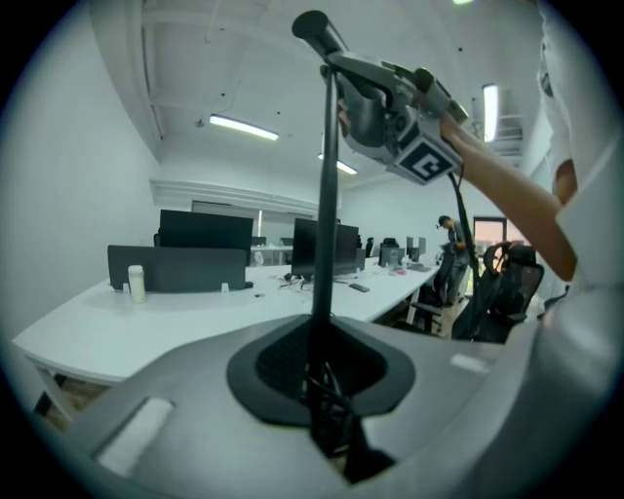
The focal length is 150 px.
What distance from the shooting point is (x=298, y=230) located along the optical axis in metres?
0.927

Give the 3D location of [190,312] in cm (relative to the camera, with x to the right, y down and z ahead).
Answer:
(-55.3, 29.4, 51.9)

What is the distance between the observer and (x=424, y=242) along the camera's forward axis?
2726 mm

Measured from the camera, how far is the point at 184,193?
2.719m

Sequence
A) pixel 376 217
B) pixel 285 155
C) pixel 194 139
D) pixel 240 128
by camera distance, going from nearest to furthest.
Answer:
pixel 240 128 < pixel 194 139 < pixel 285 155 < pixel 376 217

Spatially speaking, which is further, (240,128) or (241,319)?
(240,128)

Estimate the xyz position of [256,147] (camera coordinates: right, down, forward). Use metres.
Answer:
(-1.468, -2.615, 3.276)

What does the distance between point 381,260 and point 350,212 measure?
3.478 metres

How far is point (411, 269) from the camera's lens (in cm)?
174.5

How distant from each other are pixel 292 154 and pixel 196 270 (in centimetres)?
404.4

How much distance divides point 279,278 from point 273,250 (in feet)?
7.982

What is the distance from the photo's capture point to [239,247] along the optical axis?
1030 millimetres

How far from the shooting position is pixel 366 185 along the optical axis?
4510mm

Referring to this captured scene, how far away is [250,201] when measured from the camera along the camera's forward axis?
3748 mm

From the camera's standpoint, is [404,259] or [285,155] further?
[285,155]

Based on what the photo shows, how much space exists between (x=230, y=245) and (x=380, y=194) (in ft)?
14.430

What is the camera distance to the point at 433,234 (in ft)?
9.623

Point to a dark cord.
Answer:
(335, 410)
